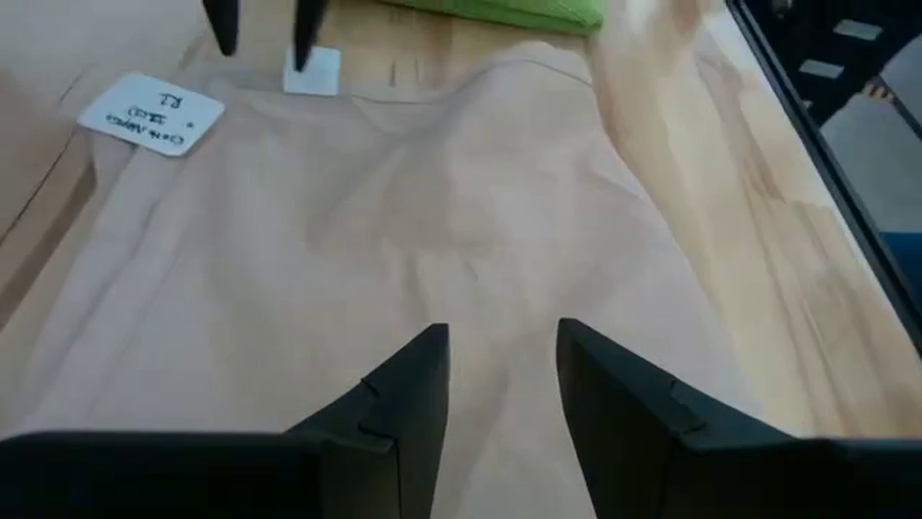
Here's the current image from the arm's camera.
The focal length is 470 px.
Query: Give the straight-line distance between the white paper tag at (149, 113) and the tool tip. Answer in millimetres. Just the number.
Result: 204
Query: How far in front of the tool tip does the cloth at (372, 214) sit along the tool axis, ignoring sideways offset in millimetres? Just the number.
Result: 101
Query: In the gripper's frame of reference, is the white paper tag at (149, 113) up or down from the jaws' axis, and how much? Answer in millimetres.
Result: 48 up
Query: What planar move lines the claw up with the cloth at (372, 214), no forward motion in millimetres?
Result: 51 to the left, 7 up
